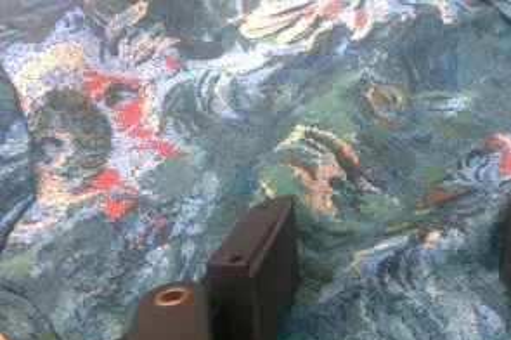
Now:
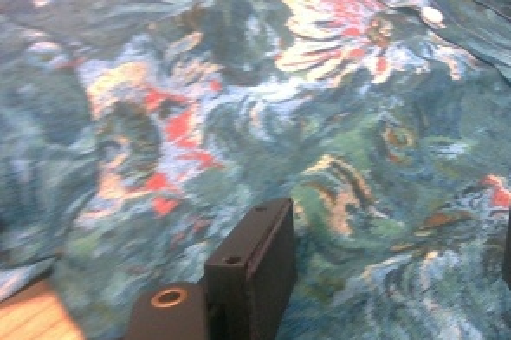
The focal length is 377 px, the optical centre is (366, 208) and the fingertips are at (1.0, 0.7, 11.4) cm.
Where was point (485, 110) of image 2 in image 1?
[486, 55]
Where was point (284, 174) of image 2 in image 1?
[256, 154]
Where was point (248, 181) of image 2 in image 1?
[215, 167]
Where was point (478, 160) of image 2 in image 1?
[483, 115]
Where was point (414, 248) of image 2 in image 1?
[412, 228]
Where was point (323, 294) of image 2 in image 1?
[308, 289]
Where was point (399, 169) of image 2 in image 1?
[390, 131]
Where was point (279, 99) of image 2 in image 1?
[246, 70]
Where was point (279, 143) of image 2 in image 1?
[249, 119]
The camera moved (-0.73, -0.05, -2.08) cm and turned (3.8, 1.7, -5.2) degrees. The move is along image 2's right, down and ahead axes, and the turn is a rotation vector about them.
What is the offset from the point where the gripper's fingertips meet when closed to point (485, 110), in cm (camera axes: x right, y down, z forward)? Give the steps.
Match in image 1: (486, 55)
Lens distortion: small
With the camera's turn undone = (486, 55) rotated by (-3.8, -1.7, 5.2) degrees = (483, 95)
Disparity in y = 95 - 110 = -15 px
Pixels from centre = 95 - 208 = -113 px
Depth = (focal length * move down - pixels from centre * move ahead) / disparity = (377 * (-0.05) - (-113) * (-2.08)) / (-15) = (-18.85 - 235.04) / (-15) = -253.89 / (-15) = 16.9 cm
Right of the camera = (x - centre x) * depth / focal length = (485 - 366) * 16.9 / 377 = 5.3 cm
Down from the camera = (y - centre y) * depth / focal length = (110 - 208) * 16.9 / 377 = -4.4 cm
From the fingertips = (right, down, depth) - fingertips = (5.3, -4.4, 16.9) - (1.0, 0.7, 11.4) = (4.3, -5.1, 5.5) cm
Between the fingers? no
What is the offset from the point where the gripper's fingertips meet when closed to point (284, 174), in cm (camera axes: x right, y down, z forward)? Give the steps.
Match in image 1: (256, 154)
Lens distortion: small
With the camera's turn undone = (256, 154) rotated by (-3.8, -1.7, 5.2) degrees = (249, 169)
Disparity in x = 249 - 284 = -35 px
Pixels from centre = 249 - 366 = -117 px
Depth = (focal length * move right - pixels from centre * move ahead) / disparity = (377 * (-0.73) - (-117) * (-2.08)) / (-35) = (-275.21 - 243.36) / (-35) = -518.57 / (-35) = 14.8 cm
Right of the camera = (x - centre x) * depth / focal length = (284 - 366) * 14.8 / 377 = -3.2 cm
Down from the camera = (y - centre y) * depth / focal length = (174 - 208) * 14.8 / 377 = -1.3 cm
From the fingertips = (right, down, depth) - fingertips = (-3.2, -1.3, 14.8) - (1.0, 0.7, 11.4) = (-4.2, -2.0, 3.4) cm
Between the fingers? no
